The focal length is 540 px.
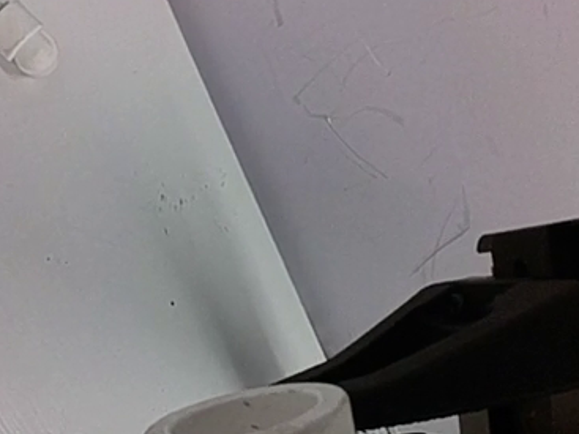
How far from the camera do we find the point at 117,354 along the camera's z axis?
0.382 metres

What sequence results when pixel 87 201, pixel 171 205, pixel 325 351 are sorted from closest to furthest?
pixel 87 201 → pixel 171 205 → pixel 325 351

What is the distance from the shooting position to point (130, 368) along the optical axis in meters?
0.389

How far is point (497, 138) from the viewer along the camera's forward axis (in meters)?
0.543

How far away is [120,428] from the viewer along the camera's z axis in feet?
1.182

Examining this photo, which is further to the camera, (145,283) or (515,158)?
(515,158)

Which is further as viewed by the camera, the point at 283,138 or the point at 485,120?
the point at 283,138

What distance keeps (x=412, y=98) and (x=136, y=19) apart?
30.7cm

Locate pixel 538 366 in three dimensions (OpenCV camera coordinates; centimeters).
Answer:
(5.0, 2.9, 9.6)

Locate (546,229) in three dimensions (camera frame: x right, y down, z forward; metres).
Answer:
(0.067, 0.003, 0.129)

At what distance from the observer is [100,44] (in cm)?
47.0

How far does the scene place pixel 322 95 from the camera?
1.956ft

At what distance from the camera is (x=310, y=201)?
638 mm

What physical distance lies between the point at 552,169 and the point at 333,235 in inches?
10.50

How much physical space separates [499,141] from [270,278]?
0.296 metres

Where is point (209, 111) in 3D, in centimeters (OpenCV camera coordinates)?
(-9.1, -12.1, 60.1)

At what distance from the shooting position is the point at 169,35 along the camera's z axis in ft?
1.889

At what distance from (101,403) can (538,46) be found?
523 mm

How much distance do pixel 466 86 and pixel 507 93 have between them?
4.5 cm

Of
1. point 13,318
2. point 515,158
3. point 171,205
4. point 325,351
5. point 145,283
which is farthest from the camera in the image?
point 325,351

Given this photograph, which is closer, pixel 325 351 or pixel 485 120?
pixel 485 120

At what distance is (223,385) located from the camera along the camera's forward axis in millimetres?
476

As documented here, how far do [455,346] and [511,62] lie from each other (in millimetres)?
498
